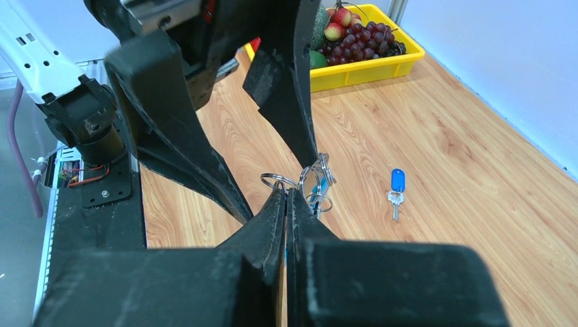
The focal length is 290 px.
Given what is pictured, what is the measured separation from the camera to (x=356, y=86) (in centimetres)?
64.8

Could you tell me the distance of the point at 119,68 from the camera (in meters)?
0.09

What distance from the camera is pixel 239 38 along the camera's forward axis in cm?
15.0

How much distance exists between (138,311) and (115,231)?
18.06 inches

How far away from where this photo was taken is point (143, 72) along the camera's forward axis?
0.307 ft

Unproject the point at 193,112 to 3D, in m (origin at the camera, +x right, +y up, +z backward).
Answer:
(-0.040, 0.021, -0.127)

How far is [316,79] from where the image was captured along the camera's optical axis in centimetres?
59.5

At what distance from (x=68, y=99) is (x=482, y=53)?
779 millimetres

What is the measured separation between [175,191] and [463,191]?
0.48 meters

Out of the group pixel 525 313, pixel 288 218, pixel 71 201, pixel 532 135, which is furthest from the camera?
pixel 532 135

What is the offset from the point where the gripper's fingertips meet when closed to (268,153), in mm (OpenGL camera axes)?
(-25, 33, -373)

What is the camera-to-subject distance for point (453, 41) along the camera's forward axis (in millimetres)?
701

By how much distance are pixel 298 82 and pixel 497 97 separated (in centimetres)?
65.6

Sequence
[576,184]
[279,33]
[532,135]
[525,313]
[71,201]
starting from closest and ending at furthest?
[279,33] < [525,313] < [71,201] < [576,184] < [532,135]

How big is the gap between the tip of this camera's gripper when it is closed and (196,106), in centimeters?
7.9

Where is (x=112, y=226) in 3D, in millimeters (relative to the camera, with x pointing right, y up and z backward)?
(-252, -94, -422)

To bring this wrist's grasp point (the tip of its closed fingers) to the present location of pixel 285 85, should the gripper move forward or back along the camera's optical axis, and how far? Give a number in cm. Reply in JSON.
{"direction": "forward", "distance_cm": 2.4}

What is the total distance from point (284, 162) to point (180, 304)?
481 mm

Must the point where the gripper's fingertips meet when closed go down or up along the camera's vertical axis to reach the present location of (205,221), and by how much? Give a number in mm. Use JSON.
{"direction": "down", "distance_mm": 71}

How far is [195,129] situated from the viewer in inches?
5.20

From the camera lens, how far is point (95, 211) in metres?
0.43

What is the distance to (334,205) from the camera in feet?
1.52

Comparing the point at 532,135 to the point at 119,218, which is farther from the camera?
the point at 532,135

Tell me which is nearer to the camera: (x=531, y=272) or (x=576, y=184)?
(x=531, y=272)

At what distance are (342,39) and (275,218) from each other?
0.61 m

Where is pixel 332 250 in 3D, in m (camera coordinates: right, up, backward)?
(0.005, -0.010, -0.034)

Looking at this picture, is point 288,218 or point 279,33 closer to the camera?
point 288,218
